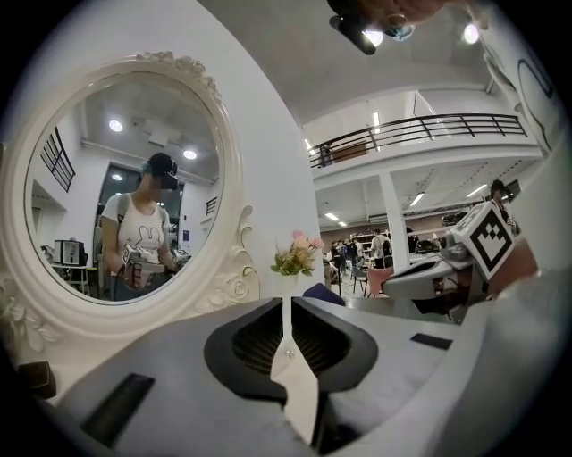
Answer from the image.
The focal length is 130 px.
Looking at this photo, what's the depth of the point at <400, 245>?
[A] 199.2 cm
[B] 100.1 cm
A
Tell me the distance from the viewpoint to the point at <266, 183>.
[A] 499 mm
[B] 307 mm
A
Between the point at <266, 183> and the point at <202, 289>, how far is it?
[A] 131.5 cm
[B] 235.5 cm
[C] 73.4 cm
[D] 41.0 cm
D
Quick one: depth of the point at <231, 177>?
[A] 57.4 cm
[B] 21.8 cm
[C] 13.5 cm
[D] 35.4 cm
D
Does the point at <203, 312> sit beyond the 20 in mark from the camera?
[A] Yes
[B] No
B
